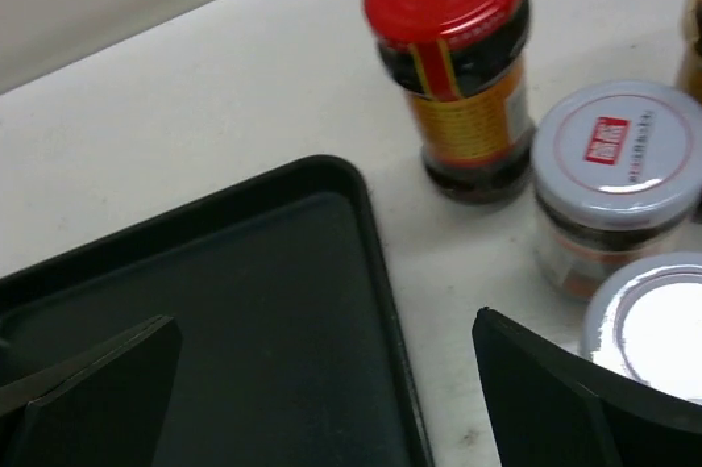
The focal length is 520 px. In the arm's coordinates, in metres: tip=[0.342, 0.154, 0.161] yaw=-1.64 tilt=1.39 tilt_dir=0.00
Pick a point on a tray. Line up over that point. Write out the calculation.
Tray: at (294, 463)
Spot straight below the gripper: (436, 418)
Error right in the picture ~ -0.079 m
Error up in the picture ~ -0.018 m
Picture right, in the arm's axes = (cos(yaw), sin(yaw)) = (cos(-1.64), sin(-1.64)) = (-0.069, -0.998)
Picture up, in the arm's axes = (-sin(yaw), cos(yaw)) = (0.998, -0.069)
Move = error right * picture right + error up * picture up = -0.079 * (-0.069, -0.998) + (-0.018) * (0.998, -0.069) = (-0.013, 0.080) m
Target = tip + move = (0.342, 0.154) + (-0.013, 0.080) = (0.329, 0.234) m
Length of the move = sqrt((-0.013)**2 + 0.080**2) = 0.081 m
Lined up already (within 0.02 m)? 0.081 >= 0.02, so no
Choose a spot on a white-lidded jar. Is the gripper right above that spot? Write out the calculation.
White-lidded jar: at (675, 320)
Spot straight below the gripper: (436, 418)
Error right in the picture ~ 0.097 m
Error up in the picture ~ 0.004 m
Picture right, in the arm's axes = (cos(yaw), sin(yaw)) = (cos(-1.64), sin(-1.64)) = (-0.069, -0.998)
Picture up, in the arm's axes = (-sin(yaw), cos(yaw)) = (0.998, -0.069)
Move = error right * picture right + error up * picture up = 0.097 * (-0.069, -0.998) + 0.004 * (0.998, -0.069) = (-0.003, -0.097) m
Target = tip + move = (0.342, 0.154) + (-0.003, -0.097) = (0.339, 0.057) m
Length of the move = sqrt((-0.003)**2 + (-0.097)**2) = 0.097 m
Lined up (within 0.02 m)? 0.097 >= 0.02, so no
